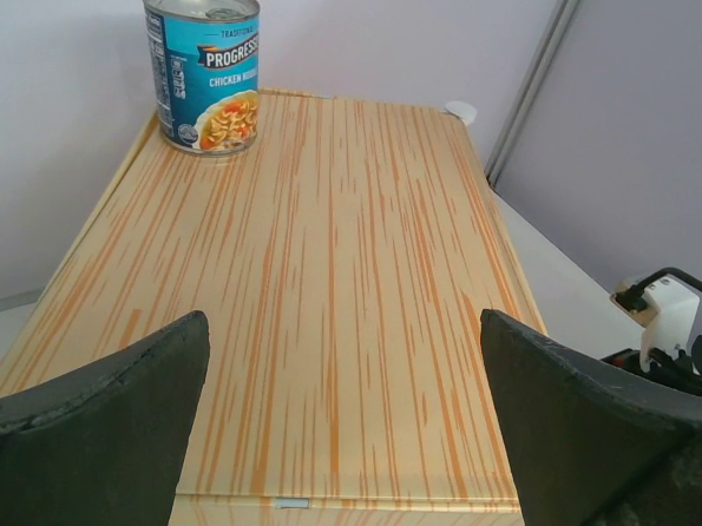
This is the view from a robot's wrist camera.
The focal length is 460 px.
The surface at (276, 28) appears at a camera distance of 55.5 centimeters.
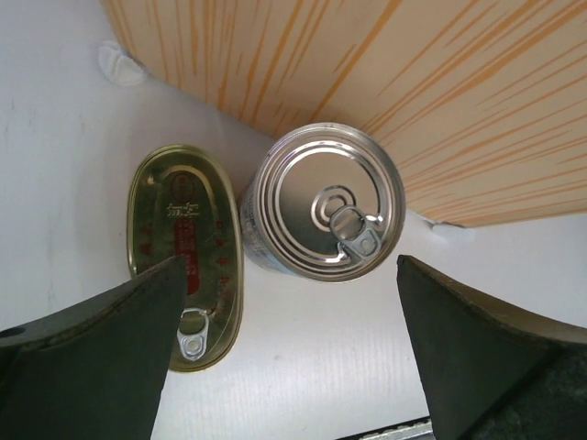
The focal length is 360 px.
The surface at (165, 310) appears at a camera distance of 12.5 centimeters.
